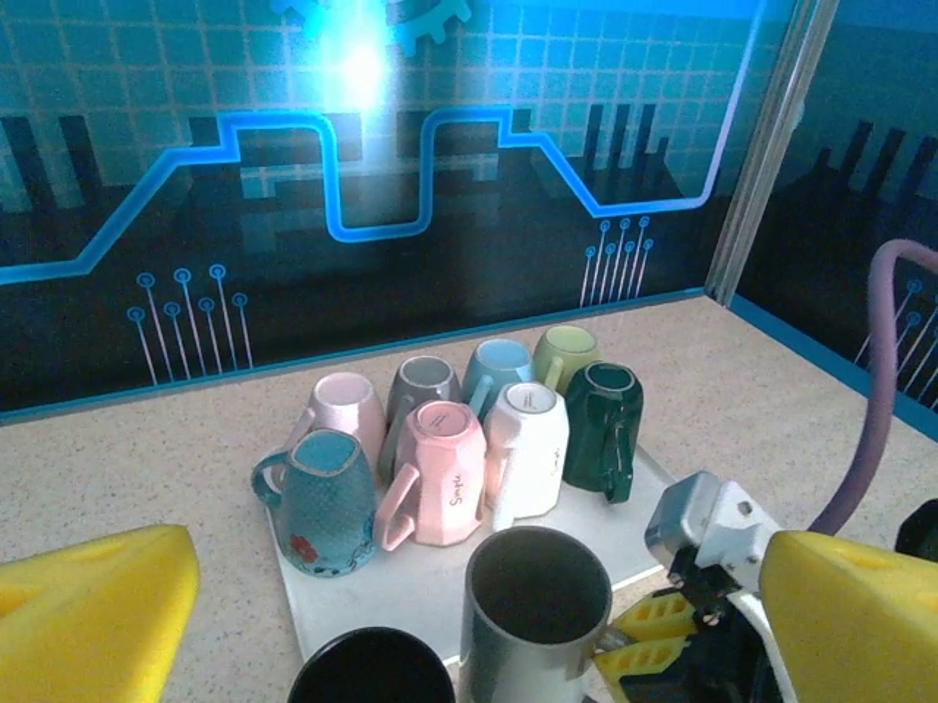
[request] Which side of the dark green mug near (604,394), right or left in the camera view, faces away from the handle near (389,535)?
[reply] right
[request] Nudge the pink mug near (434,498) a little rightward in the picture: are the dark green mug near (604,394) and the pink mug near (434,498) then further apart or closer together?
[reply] closer together
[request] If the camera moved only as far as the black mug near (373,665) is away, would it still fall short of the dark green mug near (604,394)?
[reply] yes
